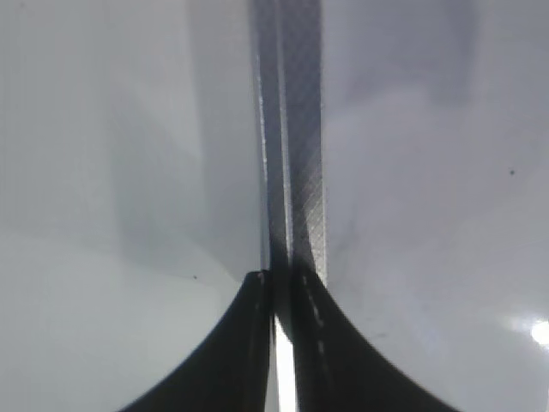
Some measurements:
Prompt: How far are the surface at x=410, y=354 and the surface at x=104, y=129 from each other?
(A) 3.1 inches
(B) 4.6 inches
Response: (B)

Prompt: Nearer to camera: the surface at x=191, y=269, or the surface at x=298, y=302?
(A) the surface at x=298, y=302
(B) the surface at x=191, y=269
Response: (A)

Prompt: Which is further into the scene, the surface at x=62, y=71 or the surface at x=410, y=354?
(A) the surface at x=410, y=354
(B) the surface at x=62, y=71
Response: (A)

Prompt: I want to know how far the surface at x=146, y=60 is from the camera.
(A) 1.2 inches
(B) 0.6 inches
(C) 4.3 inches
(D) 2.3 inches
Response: (C)

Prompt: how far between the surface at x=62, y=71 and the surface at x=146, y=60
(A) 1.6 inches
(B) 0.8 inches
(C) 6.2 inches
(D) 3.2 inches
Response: (B)

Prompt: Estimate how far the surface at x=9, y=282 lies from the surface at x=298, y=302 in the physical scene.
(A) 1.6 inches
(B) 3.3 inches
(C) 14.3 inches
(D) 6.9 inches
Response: (B)

